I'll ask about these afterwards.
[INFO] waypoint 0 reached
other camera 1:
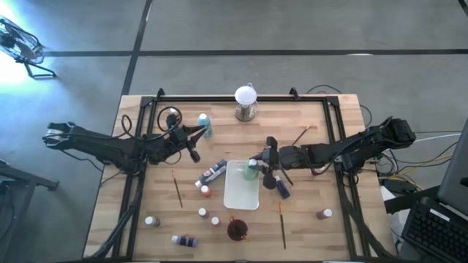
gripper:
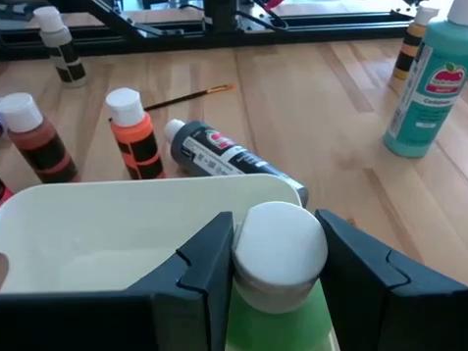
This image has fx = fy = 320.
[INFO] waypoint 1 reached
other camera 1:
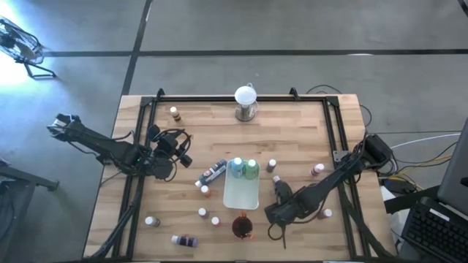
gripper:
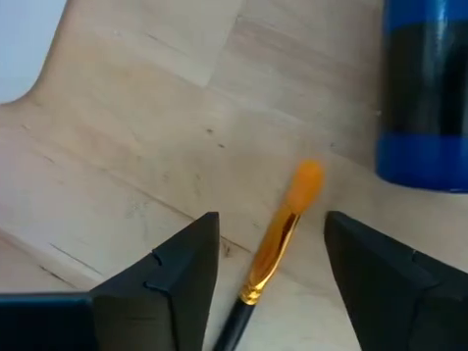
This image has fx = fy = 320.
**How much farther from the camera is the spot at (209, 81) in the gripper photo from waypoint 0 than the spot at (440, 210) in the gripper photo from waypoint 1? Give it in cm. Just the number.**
37.7

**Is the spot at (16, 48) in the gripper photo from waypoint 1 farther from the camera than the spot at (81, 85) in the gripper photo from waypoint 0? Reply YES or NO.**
NO

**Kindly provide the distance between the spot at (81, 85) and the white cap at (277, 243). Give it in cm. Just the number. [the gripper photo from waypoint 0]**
46.0

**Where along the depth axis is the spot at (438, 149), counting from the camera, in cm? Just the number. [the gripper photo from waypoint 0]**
35.1

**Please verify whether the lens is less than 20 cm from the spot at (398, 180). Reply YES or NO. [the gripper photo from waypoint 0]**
NO

